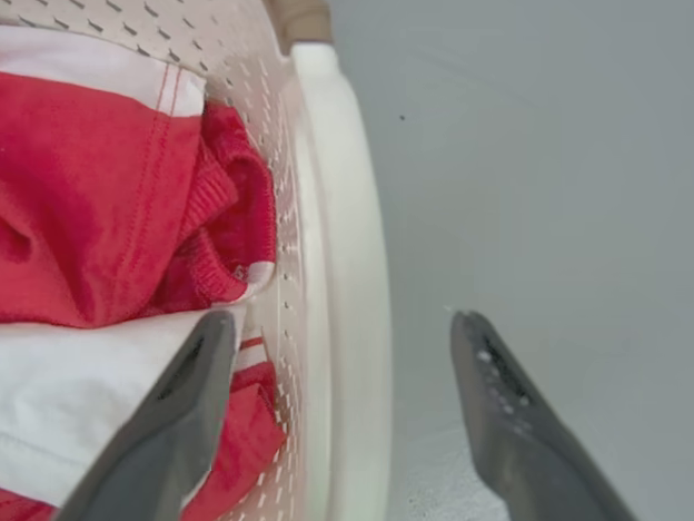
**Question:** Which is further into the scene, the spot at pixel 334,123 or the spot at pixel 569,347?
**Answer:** spot at pixel 569,347

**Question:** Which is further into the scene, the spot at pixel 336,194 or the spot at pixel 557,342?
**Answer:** spot at pixel 557,342

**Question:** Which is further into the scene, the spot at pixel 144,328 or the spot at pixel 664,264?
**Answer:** spot at pixel 664,264

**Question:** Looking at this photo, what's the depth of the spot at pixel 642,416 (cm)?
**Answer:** 27.5

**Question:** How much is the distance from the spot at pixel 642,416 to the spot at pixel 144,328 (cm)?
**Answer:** 24.4

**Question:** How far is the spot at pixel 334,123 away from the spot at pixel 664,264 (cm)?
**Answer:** 23.1

